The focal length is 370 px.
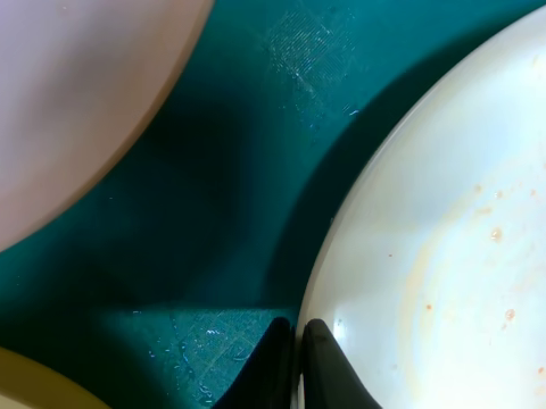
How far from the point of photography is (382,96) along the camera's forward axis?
95mm

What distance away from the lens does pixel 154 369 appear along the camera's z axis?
0.352 feet

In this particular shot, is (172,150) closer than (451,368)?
Yes

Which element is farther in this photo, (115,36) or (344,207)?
(344,207)

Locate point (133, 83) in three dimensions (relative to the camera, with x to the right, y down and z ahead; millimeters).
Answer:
(-28, -25, 78)

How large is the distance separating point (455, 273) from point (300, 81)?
7.3 cm

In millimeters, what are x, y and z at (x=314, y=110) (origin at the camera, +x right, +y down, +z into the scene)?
(11, -24, 94)

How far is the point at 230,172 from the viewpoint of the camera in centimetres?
9.5

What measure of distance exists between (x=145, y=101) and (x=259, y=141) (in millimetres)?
29

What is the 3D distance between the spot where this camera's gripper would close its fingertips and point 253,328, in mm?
17

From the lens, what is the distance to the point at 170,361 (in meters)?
0.107

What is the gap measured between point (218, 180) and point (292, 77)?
0.032 metres

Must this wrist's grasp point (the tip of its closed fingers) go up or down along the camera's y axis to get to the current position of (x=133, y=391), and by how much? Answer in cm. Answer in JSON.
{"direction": "down", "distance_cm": 2.0}

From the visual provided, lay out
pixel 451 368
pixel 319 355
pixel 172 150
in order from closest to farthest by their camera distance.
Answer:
pixel 319 355
pixel 172 150
pixel 451 368

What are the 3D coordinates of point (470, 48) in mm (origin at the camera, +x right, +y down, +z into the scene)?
(53, -42, 95)

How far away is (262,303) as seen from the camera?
4.15 inches

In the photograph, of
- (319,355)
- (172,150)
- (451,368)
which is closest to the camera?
(319,355)

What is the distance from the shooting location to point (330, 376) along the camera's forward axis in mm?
63

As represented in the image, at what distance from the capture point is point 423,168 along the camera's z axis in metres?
0.099

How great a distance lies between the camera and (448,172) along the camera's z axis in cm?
10.1

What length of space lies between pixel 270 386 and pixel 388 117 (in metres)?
0.072

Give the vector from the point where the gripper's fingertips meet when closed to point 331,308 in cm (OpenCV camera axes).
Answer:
(1.1, -0.4, 1.0)

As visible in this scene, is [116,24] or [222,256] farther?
[222,256]

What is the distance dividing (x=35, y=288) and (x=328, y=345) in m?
0.075

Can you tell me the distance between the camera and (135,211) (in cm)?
9.5

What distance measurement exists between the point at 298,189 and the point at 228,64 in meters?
0.036

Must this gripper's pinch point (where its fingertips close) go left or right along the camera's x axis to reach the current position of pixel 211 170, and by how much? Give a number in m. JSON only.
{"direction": "left", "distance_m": 0.021}
